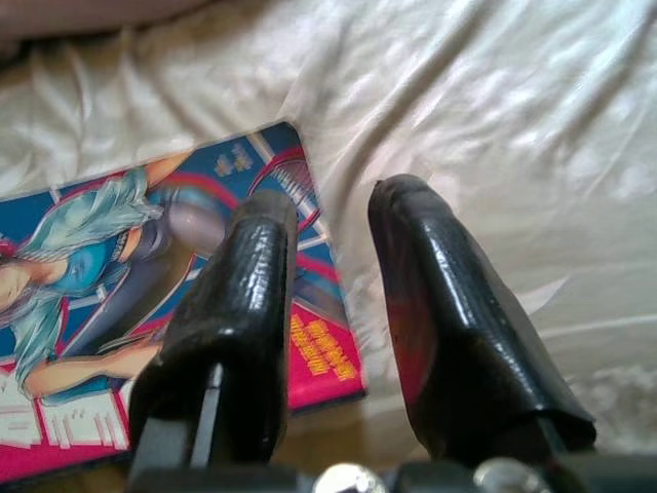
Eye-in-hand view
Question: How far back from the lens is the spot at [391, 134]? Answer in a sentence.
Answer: The distance from the camera to the spot at [391, 134] is 26.3 centimeters.

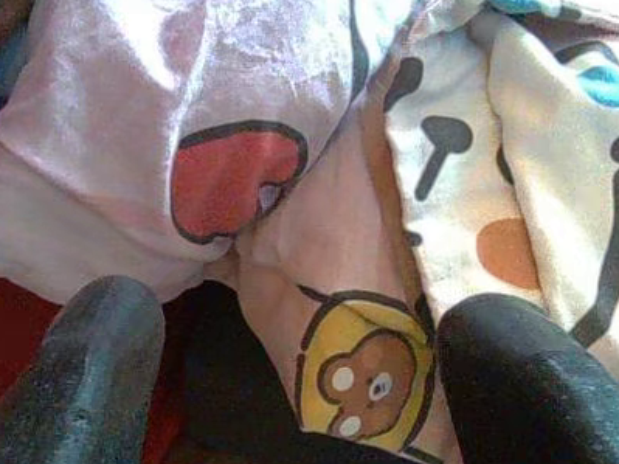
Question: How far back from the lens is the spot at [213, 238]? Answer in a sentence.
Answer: The distance from the camera to the spot at [213, 238] is 26.1 centimeters.

